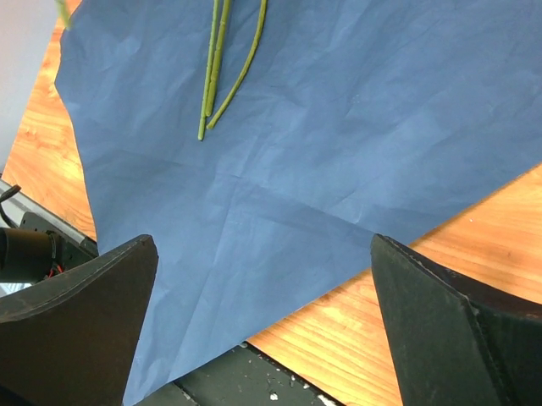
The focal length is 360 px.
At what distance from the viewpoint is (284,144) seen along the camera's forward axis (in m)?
0.30

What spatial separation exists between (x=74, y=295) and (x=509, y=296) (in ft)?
0.34

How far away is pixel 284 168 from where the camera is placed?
0.29 meters

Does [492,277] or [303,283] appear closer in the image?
[492,277]

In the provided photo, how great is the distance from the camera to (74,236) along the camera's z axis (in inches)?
17.20

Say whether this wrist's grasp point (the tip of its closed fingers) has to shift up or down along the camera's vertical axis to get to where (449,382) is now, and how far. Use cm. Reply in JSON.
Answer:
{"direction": "down", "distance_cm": 2.6}

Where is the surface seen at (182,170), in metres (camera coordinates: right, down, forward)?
(-0.088, -0.032, 0.358)

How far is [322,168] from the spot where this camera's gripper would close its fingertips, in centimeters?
14.3

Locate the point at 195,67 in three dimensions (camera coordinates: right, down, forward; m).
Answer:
(-0.080, -0.143, 0.379)

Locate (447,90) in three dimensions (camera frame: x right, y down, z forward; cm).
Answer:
(11.4, -7.3, 23.6)

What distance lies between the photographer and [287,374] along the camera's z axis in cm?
26.1

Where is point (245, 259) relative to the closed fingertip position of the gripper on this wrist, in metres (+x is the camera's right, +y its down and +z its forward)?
(-0.012, 0.028, 0.143)

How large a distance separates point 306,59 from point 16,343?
0.29 metres

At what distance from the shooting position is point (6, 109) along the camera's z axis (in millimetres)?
615

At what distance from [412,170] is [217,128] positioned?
18.6 centimetres

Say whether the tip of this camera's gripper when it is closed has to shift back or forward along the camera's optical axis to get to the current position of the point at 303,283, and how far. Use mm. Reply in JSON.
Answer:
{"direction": "forward", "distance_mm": 109}

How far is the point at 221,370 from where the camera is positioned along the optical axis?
28.9 cm

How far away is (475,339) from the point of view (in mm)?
76

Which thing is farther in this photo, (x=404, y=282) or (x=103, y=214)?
(x=103, y=214)

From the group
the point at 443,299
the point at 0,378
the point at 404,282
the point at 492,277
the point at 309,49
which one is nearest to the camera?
the point at 0,378

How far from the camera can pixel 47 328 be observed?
3.01 inches

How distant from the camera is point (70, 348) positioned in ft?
0.28

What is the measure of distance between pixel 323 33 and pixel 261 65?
0.205 feet

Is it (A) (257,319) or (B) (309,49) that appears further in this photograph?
(B) (309,49)

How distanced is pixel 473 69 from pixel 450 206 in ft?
0.29

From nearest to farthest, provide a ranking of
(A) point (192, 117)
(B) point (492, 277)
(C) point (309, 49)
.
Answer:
(B) point (492, 277)
(C) point (309, 49)
(A) point (192, 117)

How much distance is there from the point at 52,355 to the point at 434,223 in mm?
211
